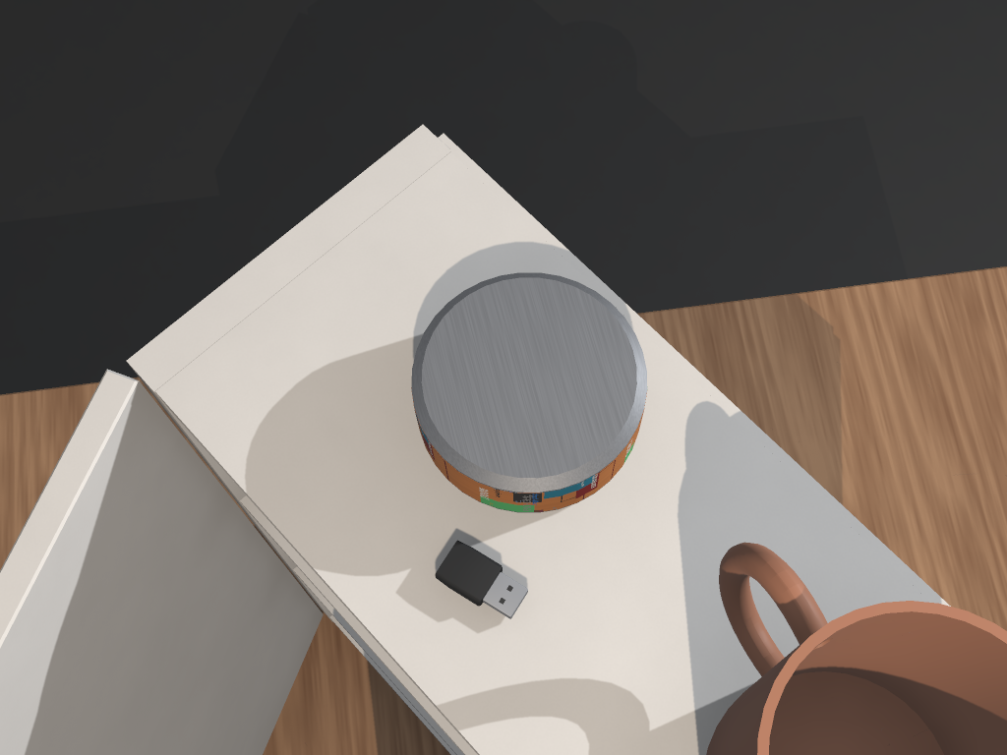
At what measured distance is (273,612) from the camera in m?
0.810

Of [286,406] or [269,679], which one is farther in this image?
[269,679]

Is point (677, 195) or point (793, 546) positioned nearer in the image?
point (793, 546)

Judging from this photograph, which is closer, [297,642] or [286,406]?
[286,406]

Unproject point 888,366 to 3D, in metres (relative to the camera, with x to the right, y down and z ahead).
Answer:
(0.304, -0.009, 1.013)

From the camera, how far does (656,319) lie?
1031mm

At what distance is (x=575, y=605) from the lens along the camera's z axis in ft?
1.519

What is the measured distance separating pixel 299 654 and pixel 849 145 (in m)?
1.358

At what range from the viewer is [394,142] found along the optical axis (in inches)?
77.80

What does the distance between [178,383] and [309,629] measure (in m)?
0.459

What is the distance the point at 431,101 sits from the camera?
6.566 ft

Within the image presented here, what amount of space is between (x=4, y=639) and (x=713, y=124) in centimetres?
166.8

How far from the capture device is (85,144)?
78.15 inches

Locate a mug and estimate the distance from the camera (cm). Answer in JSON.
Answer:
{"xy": [861, 674], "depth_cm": 44.3}

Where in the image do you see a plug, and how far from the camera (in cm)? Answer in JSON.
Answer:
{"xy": [480, 580], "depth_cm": 45.8}

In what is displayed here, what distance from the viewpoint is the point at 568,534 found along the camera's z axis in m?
0.472

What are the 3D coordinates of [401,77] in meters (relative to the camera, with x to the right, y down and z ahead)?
(-0.160, -0.473, 2.019)

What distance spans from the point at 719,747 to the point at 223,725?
1.494ft

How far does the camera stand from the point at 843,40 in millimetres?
2028
